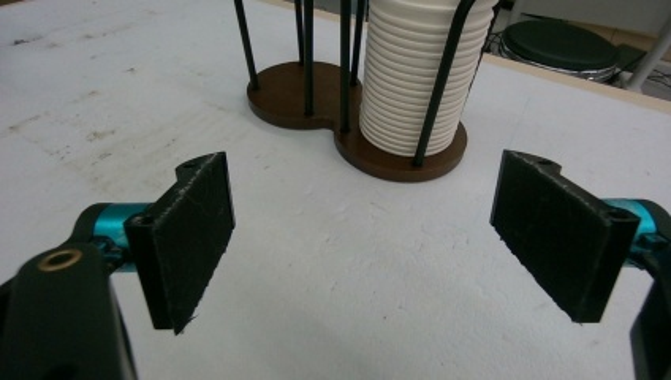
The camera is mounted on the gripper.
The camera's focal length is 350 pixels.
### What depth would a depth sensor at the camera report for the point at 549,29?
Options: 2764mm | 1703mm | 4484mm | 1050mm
1050mm

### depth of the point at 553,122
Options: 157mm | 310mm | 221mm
310mm

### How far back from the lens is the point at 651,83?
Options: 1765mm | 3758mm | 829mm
1765mm

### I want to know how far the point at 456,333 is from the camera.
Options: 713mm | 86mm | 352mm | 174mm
174mm

